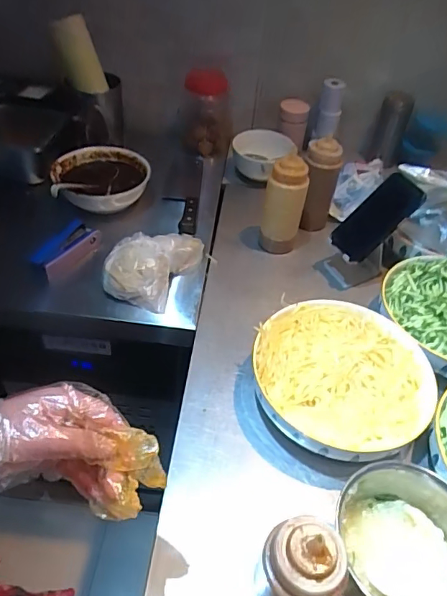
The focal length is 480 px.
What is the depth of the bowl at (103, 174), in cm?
90.4
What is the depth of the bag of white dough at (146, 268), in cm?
75.9
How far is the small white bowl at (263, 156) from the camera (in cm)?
103.3
